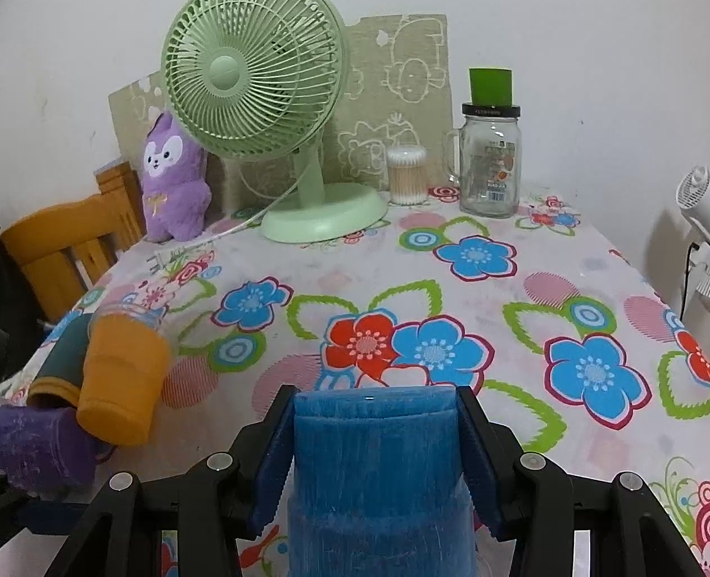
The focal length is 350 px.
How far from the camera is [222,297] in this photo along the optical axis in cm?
33.1

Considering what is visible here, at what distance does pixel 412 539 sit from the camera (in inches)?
2.97

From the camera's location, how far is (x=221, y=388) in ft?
0.744

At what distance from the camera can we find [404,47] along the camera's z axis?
1.369ft

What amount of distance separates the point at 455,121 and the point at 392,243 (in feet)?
0.838

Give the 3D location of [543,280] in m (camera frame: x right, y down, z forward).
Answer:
(0.170, -0.009, 0.280)

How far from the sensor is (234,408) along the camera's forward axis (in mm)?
210

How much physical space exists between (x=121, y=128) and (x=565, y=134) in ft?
2.589

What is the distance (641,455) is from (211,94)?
448mm

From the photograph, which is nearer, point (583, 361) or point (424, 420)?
point (424, 420)

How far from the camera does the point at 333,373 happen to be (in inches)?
8.93

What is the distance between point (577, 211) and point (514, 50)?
0.267 meters

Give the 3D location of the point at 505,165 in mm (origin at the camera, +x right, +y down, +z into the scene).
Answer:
(175, -147, 363)

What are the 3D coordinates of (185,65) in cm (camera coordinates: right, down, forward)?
(-18.1, -23.5, 27.6)

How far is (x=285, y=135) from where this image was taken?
0.326 m

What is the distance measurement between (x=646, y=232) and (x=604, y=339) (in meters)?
0.534

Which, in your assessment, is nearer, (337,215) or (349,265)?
(349,265)

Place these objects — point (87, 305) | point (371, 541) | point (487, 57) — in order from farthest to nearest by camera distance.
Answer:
1. point (487, 57)
2. point (87, 305)
3. point (371, 541)

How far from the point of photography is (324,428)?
9.0cm

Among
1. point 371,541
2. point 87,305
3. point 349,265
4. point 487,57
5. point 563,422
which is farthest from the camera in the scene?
point 487,57

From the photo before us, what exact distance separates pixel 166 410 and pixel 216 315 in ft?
0.365

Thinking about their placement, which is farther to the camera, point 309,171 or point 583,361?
point 309,171

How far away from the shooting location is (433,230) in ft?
1.286
